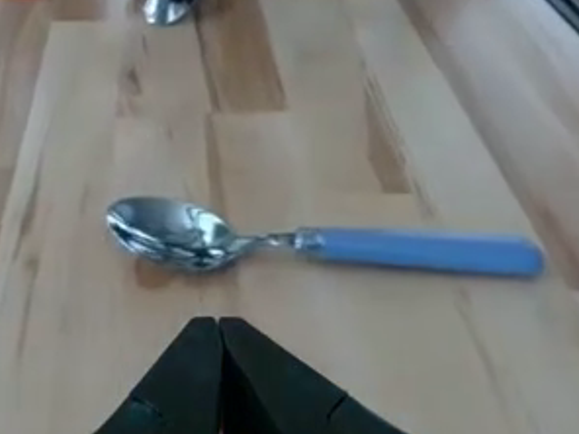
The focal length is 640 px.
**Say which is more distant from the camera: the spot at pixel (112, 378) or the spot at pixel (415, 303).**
The spot at pixel (415, 303)

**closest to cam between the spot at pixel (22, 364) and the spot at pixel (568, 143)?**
The spot at pixel (22, 364)

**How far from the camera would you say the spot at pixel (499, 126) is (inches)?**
13.4 in

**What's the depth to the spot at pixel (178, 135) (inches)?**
12.1 in

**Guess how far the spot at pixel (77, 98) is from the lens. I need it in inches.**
12.6 in

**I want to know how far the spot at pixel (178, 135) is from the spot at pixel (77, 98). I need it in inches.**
2.5 in

